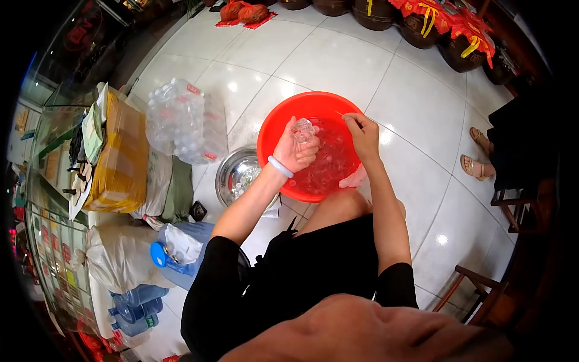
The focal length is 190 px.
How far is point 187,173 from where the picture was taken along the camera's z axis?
93.8 centimetres

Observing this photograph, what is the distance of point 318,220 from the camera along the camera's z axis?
0.439 meters

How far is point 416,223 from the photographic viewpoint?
0.698 meters

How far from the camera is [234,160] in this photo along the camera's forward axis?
2.794 feet

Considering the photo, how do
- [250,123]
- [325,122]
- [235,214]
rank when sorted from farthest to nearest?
[250,123], [325,122], [235,214]

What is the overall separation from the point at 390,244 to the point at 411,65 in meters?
1.091

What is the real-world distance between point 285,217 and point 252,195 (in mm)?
488

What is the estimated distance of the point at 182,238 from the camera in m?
0.580

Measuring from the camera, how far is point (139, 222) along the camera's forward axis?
2.431ft

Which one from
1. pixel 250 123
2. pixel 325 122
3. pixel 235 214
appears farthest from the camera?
pixel 250 123

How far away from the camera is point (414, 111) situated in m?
0.749

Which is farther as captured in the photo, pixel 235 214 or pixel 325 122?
pixel 325 122

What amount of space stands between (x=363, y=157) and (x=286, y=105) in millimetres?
339

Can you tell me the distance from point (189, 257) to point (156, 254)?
0.164 m

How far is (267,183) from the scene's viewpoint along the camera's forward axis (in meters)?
0.374

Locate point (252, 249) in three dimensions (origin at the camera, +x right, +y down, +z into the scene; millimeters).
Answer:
(-186, 355, 913)

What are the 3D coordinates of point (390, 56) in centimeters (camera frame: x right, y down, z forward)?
(63.2, -77.3, 81.8)

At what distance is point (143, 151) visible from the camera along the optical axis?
61.9 centimetres

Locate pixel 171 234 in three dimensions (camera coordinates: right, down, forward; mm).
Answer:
(-453, 206, 595)

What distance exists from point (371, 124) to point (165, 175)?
89.8 cm

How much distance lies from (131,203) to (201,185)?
434 mm

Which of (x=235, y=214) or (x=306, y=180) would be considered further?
(x=306, y=180)
